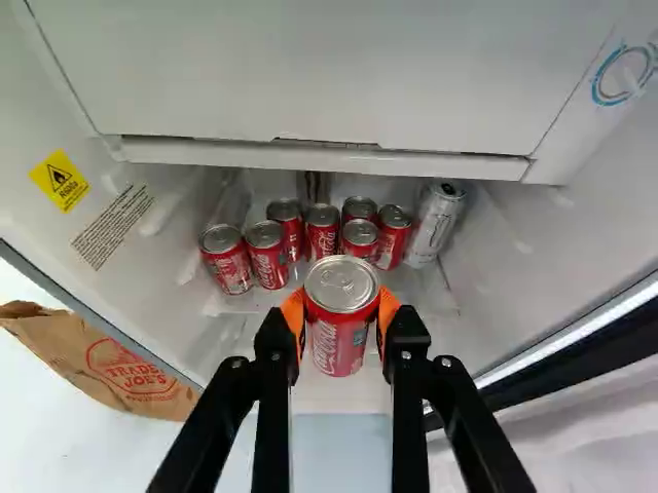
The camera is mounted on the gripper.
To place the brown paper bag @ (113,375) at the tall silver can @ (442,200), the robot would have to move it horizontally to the right in the image.
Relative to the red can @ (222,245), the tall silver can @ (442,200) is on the right in the image.
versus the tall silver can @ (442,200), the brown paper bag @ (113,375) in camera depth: farther
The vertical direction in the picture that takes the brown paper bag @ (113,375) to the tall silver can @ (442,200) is up.
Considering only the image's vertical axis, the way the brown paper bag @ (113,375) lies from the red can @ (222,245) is down.
